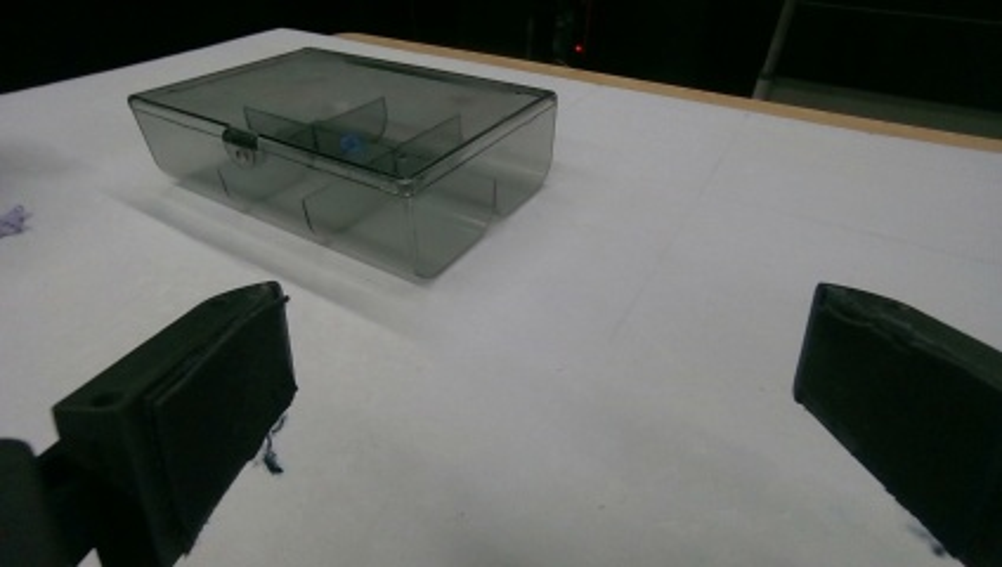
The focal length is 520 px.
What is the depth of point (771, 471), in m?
0.149
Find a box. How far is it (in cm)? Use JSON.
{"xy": [277, 147], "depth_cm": 21.2}
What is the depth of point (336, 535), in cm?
13.2
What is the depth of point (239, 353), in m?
0.073
